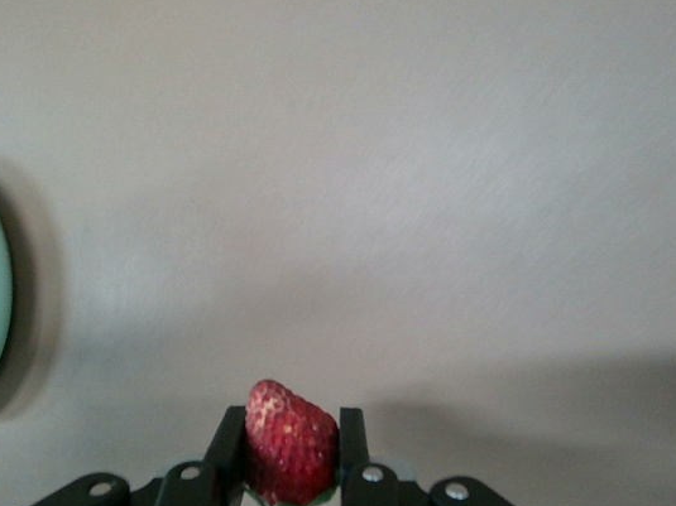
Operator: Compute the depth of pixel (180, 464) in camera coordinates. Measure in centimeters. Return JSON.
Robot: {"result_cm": 11.9}
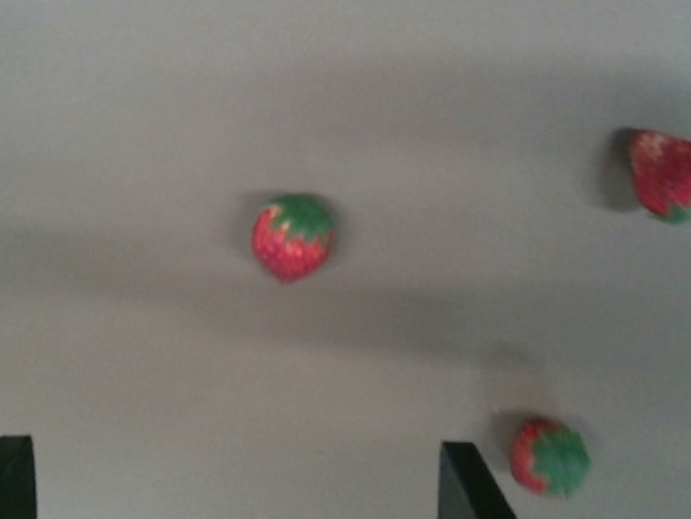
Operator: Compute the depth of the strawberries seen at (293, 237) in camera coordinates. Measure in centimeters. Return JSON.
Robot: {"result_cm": 26.2}
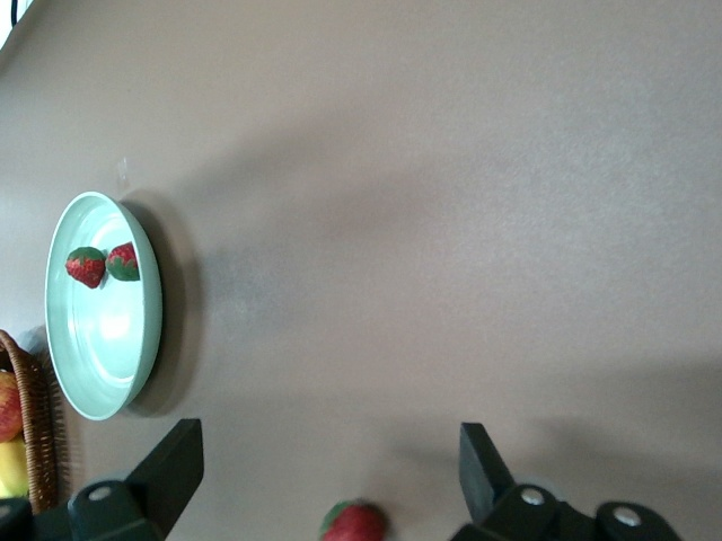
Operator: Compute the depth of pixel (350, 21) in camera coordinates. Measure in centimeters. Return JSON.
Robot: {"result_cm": 24.1}
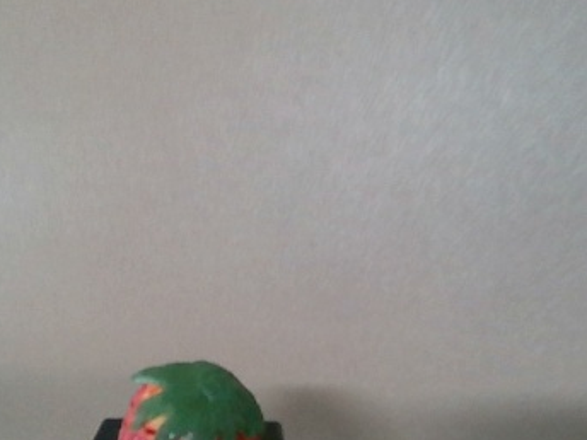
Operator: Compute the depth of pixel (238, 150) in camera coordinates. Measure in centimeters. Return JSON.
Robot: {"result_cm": 20.3}
